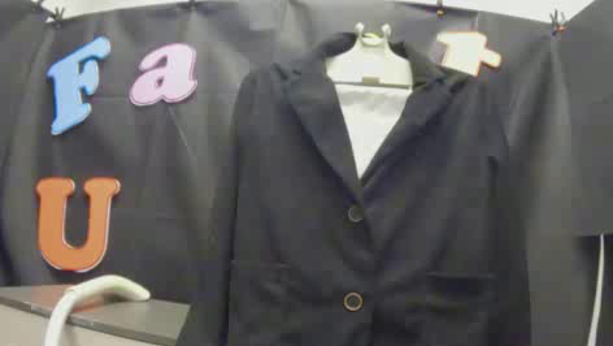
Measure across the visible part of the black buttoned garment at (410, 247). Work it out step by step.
Physical span ≈ 44.5 cm
Opposite edges: (211, 211), (526, 269)
Span in pixels = √((526 - 211)² + (269 - 211)²) = 320 px
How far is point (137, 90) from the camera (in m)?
1.01
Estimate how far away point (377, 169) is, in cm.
54.4
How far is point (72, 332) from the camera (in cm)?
52.0
